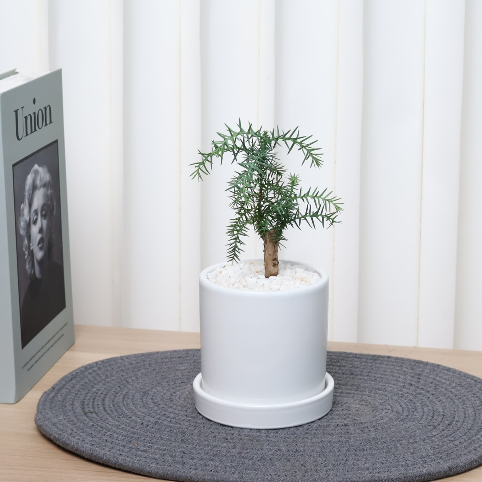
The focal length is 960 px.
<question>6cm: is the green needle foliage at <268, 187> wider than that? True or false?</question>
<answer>True</answer>
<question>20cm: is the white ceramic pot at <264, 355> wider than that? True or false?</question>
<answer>False</answer>
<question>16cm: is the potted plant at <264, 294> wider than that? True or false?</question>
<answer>False</answer>
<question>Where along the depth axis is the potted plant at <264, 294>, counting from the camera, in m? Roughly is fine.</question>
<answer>It's about 0.72m away.</answer>
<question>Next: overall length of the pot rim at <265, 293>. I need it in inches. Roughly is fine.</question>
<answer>I'd guess 4in.</answer>
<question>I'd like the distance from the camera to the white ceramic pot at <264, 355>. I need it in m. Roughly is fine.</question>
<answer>Roughly 0.74m from the viewpoint.</answer>
